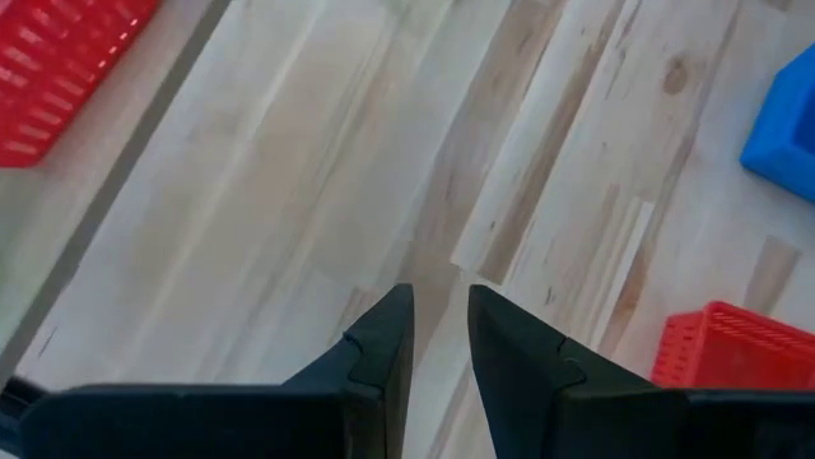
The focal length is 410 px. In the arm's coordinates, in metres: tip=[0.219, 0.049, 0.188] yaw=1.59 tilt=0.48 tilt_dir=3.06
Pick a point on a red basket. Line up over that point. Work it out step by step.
Red basket: pixel (66, 37)
Spot straight below the gripper: (411, 295)
Error right in the image ≈ -0.127 m
Error up in the image ≈ 0.091 m
Image right, in the arm's axes = (cos(yaw), sin(yaw)) = (cos(1.59), sin(1.59)) = (-0.019, 1.000)
Image up, in the arm's axes = (-sin(yaw), cos(yaw)) = (-1.000, -0.019)
Move = error right · image right + error up · image up = -0.127 · (-0.019, 1.000) + 0.091 · (-1.000, -0.019) = (-0.089, -0.129) m
Goal = tip + move = (0.219, 0.049) + (-0.089, -0.129) = (0.130, -0.080) m
Length of the move = √((-0.089)² + (-0.129)²) = 0.157 m
Lined up to begin with (within 0.02 m)? 0.157 ≥ 0.02, so no
